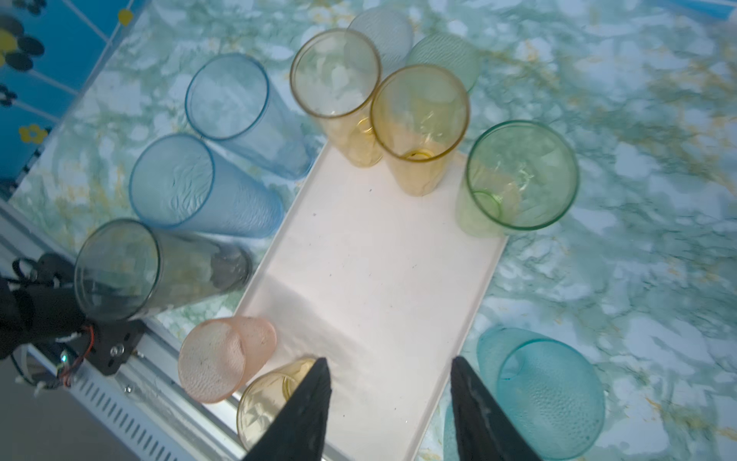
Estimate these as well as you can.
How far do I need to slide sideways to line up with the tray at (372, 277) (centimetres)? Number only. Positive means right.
-1.5
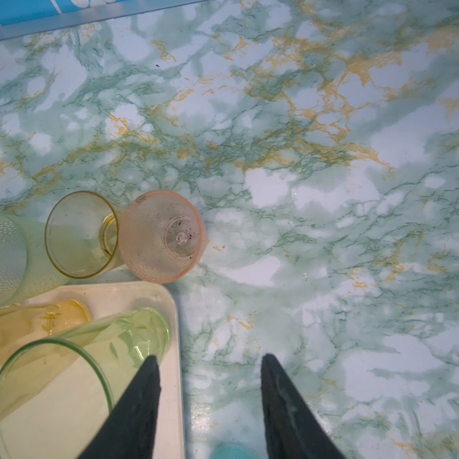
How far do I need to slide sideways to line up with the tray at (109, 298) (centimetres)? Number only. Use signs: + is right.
-11.0
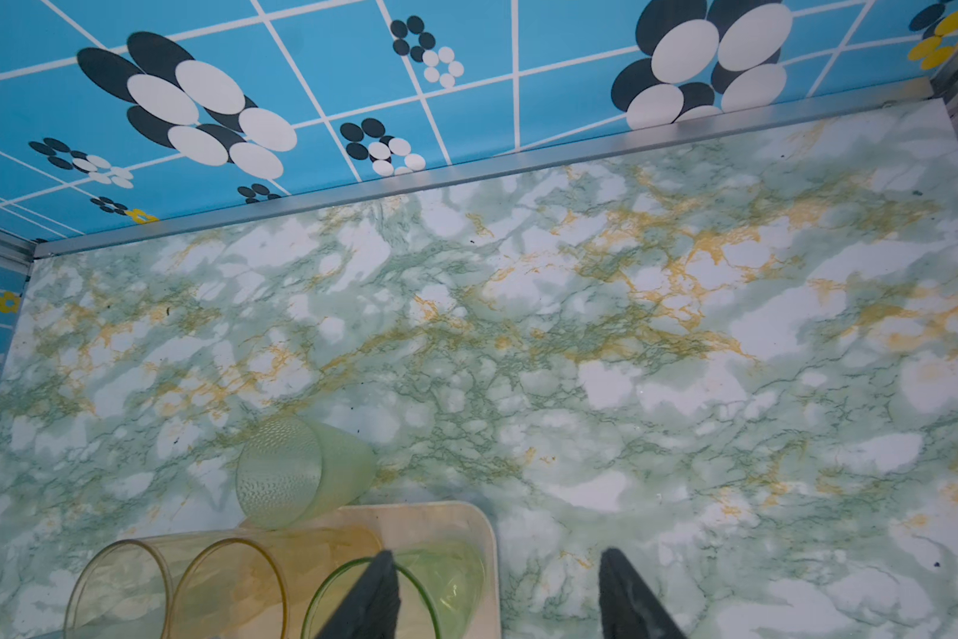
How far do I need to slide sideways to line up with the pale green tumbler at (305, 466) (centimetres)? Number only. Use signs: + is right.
-13.5
